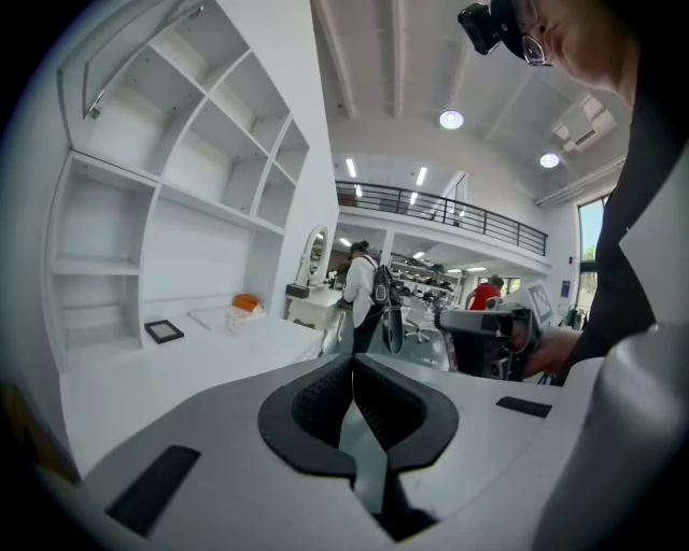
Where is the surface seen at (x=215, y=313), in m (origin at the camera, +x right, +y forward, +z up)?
(-0.675, 0.691, -0.198)

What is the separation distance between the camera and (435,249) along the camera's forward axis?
4.219m

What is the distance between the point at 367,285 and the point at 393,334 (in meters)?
0.509

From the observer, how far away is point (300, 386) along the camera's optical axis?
0.067 metres

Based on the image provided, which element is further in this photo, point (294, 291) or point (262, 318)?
point (294, 291)

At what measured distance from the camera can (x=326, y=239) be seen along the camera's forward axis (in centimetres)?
219.2

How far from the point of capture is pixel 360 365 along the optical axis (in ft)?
0.318

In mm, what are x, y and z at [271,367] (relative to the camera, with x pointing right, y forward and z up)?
(-263, 493, -322)

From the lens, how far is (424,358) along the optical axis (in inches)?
91.38

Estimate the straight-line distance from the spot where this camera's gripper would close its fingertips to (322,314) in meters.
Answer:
1.421

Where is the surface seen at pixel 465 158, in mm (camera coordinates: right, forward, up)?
(3553, 3642, 3518)

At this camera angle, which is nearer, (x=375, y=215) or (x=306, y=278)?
(x=306, y=278)

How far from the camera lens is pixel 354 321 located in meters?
1.572

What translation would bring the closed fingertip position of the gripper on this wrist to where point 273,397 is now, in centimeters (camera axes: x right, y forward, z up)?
(-4.0, -5.2, 0.0)

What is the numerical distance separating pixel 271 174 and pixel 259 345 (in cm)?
88.8

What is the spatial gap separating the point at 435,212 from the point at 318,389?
501.8cm

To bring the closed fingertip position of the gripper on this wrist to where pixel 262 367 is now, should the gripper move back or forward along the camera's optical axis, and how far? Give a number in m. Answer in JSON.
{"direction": "forward", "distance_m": 0.364}

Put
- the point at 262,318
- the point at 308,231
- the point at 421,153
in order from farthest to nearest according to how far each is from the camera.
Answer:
the point at 421,153, the point at 308,231, the point at 262,318

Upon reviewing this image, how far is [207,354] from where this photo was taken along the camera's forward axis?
418 millimetres

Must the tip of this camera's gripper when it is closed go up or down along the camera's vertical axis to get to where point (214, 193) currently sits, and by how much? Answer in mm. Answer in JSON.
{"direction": "up", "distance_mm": 455}

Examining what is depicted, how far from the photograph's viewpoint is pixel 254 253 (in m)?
0.958

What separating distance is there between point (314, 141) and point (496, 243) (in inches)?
190.40

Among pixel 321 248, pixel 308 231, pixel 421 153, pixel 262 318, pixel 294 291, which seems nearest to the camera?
pixel 262 318

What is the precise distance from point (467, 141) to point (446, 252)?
12.114ft

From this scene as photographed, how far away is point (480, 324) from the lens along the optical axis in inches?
6.30

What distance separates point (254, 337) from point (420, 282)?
165.36 inches
